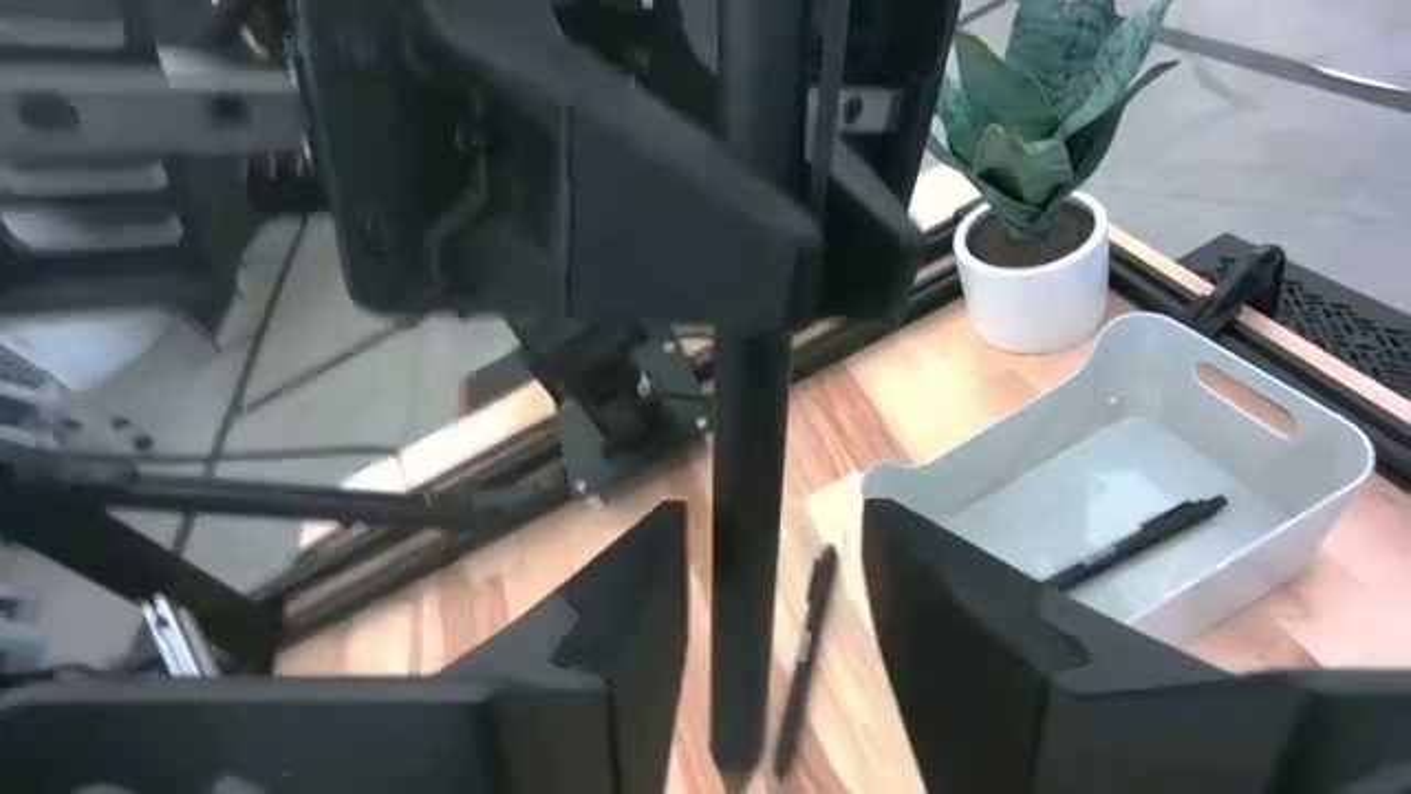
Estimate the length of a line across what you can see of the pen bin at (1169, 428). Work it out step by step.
True span ≈ 13.6 cm
Edges: (1075, 560), (1187, 330)
Span in pixels = sqrt((1187 - 1075)^2 + (560 - 330)^2) = 256 px
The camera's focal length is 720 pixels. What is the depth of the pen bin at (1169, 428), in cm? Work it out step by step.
Distance = focal length * true span / span in pixels = 720 * 13.6 / 256 = 38.2 cm
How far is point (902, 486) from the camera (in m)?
0.408
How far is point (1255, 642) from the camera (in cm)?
33.7
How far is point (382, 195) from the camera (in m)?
0.104
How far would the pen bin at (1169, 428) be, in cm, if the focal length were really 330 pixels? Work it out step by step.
Distance = focal length * true span / span in pixels = 330 * 13.6 / 256 = 17.5 cm
